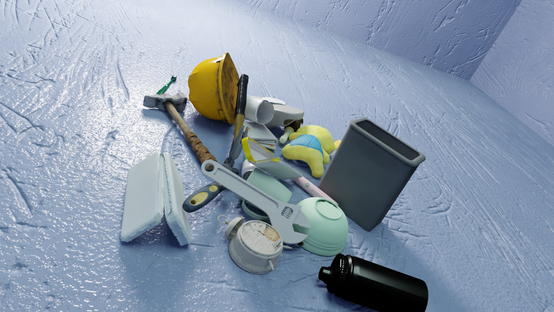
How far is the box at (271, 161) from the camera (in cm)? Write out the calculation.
Endpoints: (242, 139), (300, 177)
Physical size ≈ 17.0 cm
Size in the image = √((300 − 242)² + (177 − 139)²) = 69 px
Focal length ≈ 400 px
Distance from the camera = focal length × physical size ÷ size in the image = 400 × 17.0 ÷ 69 = 98.6 cm
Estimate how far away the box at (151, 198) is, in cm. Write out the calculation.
Endpoints: (167, 152), (122, 241)
Physical size ≈ 19.6 cm
Size in the image = √((167 − 122)² + (241 − 152)²) = 100 px
Distance from the camera = focal length × physical size ÷ size in the image = 400 × 19.6 ÷ 100 = 78.4 cm
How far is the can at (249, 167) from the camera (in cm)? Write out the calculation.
Endpoints: (253, 164), (242, 177)
Physical size ≈ 4.3 cm
Size in the image = √((253 − 242)² + (177 − 164)²) = 17 px
Distance from the camera = focal length × physical size ÷ size in the image = 400 × 4.3 ÷ 17 = 101.2 cm
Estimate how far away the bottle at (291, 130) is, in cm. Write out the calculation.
Endpoints: (301, 118), (279, 142)
Physical size ≈ 10.4 cm
Size in the image = √((301 − 279)² + (142 − 118)²) = 33 px
Distance from the camera = focal length × physical size ÷ size in the image = 400 × 10.4 ÷ 33 = 126.1 cm
